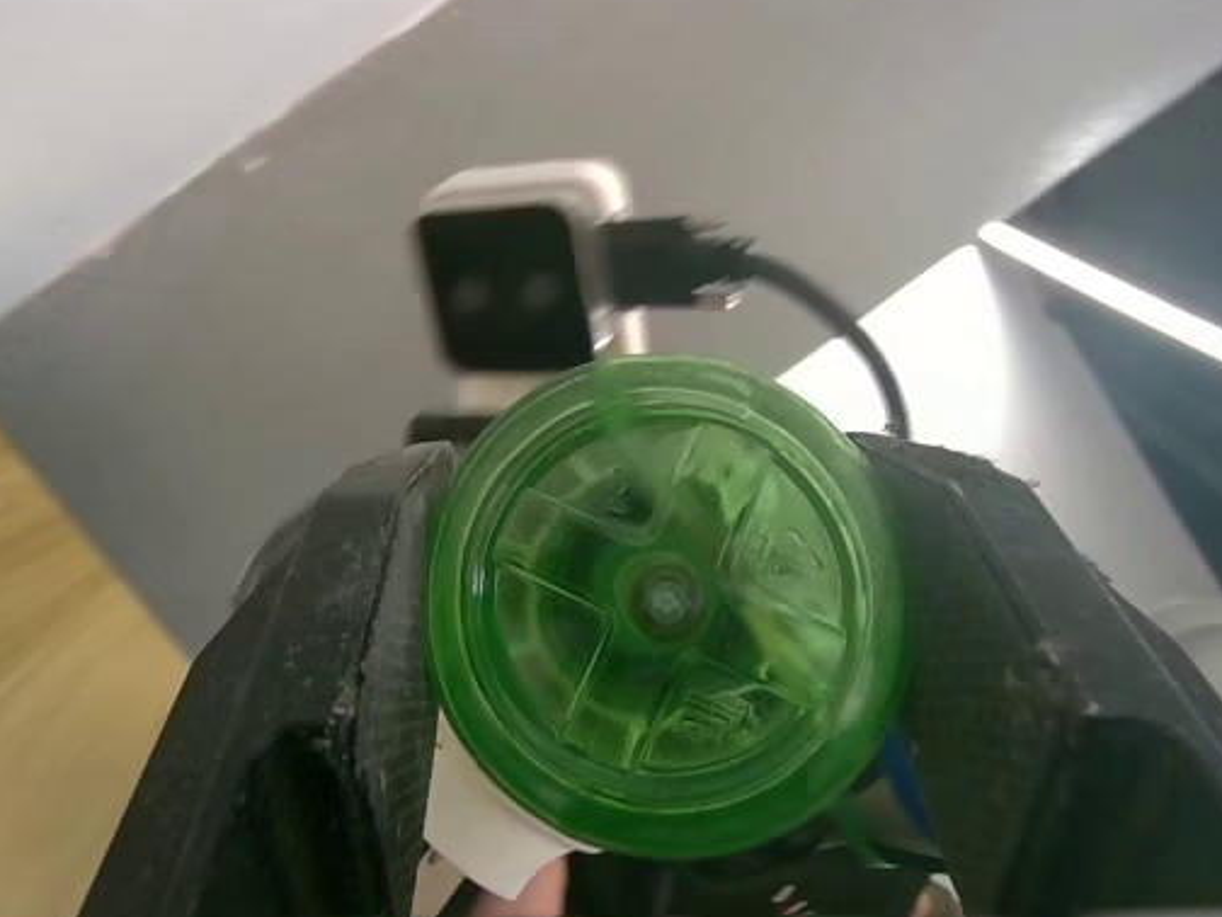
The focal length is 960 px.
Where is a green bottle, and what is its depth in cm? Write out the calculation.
Position in the image: (667, 590)
Opposite edges: (665, 357), (665, 857)
Size in pixels = 857 − 357 = 500 px
Actual size ≈ 4.3 cm
Distance from the camera = focal length × actual size / size in pixels = 960 × 4.3 / 500 = 8.3 cm
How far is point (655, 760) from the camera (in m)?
0.08
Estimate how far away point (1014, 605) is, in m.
0.07
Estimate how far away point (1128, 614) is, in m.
0.07
